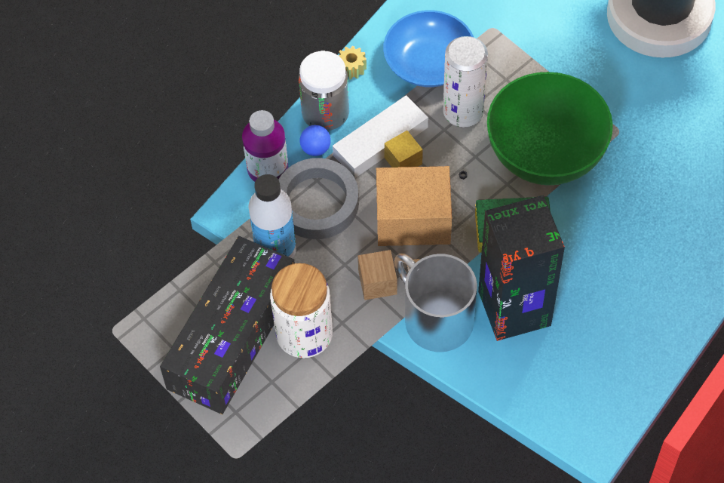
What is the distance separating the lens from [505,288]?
1.911m

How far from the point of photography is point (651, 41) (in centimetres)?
220.1

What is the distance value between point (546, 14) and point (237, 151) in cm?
88.3

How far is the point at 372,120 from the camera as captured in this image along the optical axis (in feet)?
7.086

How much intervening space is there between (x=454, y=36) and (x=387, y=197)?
30.2cm

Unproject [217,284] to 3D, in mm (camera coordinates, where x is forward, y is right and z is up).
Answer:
(1998, -172, -52)

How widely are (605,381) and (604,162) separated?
30.9 centimetres

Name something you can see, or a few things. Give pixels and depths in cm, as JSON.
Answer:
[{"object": "bottle", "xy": [272, 216], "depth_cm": 198.4}]

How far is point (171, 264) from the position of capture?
2.887 m

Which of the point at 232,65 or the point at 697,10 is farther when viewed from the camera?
the point at 232,65

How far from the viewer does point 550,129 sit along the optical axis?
7.119 feet

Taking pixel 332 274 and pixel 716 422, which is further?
pixel 332 274

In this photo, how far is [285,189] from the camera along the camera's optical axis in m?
2.111

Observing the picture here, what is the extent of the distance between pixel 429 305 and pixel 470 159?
22.0cm

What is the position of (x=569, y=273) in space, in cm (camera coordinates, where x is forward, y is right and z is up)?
(207.1, 25.6, -4.0)

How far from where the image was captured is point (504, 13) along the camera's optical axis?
2270 mm

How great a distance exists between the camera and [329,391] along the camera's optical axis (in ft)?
9.064

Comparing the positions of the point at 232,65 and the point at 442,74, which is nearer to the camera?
the point at 442,74
